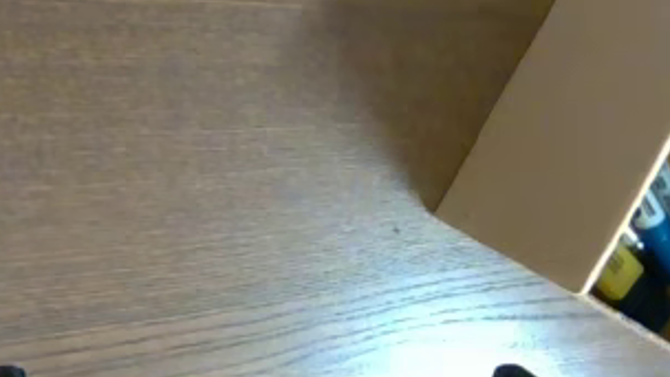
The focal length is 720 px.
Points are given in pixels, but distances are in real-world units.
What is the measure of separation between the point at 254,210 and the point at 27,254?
3.86 inches

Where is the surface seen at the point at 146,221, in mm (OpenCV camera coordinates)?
(-81, 14, 302)

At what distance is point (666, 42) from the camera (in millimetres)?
285

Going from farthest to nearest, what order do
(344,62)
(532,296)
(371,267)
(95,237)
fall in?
(532,296) → (371,267) → (344,62) → (95,237)

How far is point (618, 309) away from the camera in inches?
15.52

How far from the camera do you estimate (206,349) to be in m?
0.327

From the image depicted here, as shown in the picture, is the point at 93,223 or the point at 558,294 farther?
the point at 558,294

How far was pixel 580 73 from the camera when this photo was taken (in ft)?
1.031

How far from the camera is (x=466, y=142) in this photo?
1.157 feet

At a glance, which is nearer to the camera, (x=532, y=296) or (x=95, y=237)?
(x=95, y=237)

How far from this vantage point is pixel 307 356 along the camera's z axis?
34.8cm

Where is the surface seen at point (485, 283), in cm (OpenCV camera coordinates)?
(7.6, 4.8, 37.7)

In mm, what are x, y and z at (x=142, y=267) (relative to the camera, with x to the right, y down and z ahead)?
(-84, 34, 306)

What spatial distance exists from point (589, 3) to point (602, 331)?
0.611 ft

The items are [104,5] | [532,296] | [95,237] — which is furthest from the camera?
[532,296]

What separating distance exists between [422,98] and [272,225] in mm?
92

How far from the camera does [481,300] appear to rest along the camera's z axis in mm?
379

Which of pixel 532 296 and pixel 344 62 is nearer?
pixel 344 62

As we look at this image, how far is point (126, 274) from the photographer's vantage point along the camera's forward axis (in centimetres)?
30.4

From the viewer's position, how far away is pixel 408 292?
1.183 feet

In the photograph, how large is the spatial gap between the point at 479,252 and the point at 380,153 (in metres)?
0.079

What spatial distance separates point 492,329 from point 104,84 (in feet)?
0.765

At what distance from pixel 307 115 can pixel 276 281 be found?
0.078 m
